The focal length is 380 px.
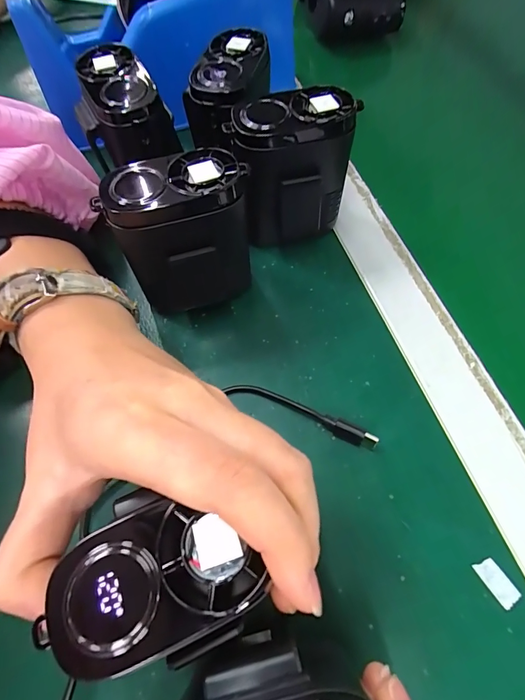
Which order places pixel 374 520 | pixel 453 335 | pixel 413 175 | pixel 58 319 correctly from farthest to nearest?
1. pixel 413 175
2. pixel 453 335
3. pixel 374 520
4. pixel 58 319

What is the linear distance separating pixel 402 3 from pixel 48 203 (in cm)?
40.3

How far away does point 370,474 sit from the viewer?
7.68 inches

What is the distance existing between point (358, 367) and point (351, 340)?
0.019 m

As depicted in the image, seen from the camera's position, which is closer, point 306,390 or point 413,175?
point 306,390

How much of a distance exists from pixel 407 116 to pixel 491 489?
971 millimetres

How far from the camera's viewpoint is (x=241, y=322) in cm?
24.1

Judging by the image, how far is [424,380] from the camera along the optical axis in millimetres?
215

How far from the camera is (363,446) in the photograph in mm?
202

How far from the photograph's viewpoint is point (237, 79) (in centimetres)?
21.4

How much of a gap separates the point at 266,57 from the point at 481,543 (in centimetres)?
29.6

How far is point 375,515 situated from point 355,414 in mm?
51

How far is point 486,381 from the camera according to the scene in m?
0.217

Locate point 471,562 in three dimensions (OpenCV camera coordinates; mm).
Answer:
(98, 99, 177)

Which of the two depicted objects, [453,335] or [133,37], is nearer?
[453,335]

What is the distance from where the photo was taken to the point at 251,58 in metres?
0.230

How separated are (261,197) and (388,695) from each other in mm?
225

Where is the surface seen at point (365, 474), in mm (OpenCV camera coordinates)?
(54, 64, 195)

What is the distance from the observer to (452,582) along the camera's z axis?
17.3cm

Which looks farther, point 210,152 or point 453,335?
point 453,335

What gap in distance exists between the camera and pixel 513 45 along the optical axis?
2.612ft

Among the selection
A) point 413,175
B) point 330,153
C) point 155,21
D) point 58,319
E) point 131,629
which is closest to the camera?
point 131,629

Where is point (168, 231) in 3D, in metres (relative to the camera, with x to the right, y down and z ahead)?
(-0.043, -0.055, 0.177)
